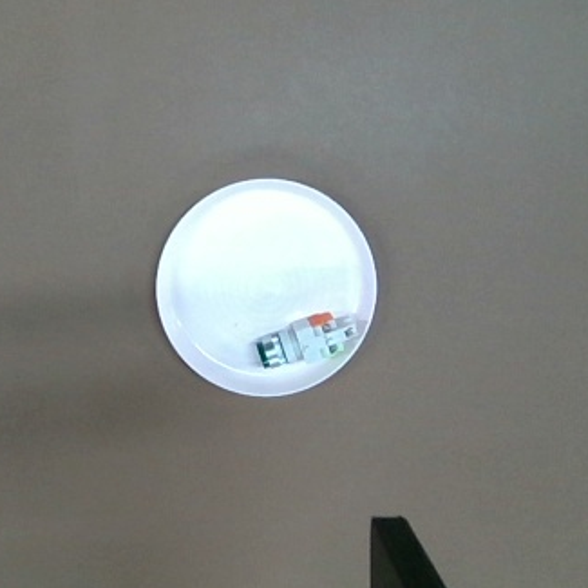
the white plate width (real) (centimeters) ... 18.6
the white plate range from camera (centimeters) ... 60.4
